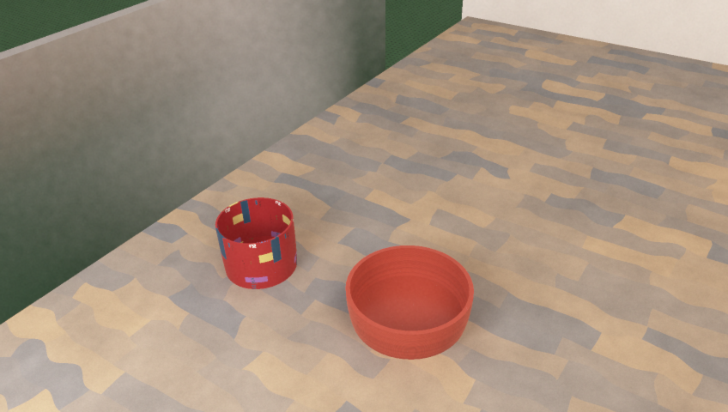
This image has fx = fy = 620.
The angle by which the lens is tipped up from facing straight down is 54 deg.
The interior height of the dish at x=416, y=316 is 3.3cm.
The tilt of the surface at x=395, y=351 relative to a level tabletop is 81 deg.
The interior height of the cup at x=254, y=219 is 4.8cm.
